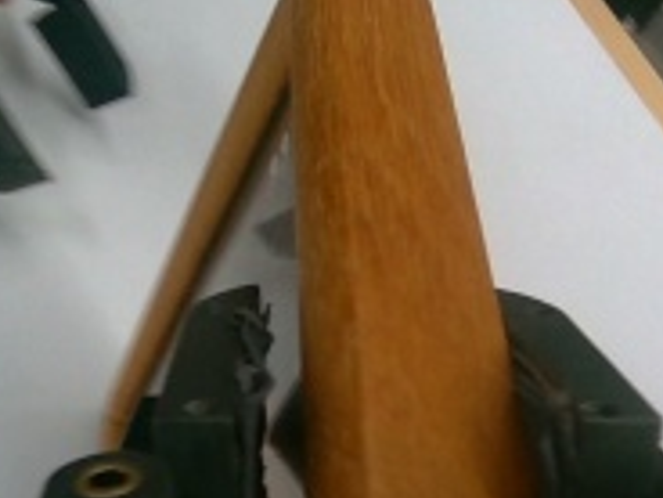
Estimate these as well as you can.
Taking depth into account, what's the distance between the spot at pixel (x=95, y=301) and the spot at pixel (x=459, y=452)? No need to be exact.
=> 0.21m
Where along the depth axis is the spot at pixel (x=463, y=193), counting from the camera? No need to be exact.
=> 0.12m
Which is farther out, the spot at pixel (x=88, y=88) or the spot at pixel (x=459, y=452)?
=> the spot at pixel (x=88, y=88)
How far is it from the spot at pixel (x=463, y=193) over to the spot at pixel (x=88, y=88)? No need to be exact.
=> 0.22m
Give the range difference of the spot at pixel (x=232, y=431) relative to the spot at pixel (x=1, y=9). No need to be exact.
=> -0.25m
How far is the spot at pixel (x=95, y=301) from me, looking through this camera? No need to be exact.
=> 0.27m
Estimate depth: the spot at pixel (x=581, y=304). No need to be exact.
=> 0.35m
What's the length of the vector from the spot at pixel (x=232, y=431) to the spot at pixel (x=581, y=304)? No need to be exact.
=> 0.30m
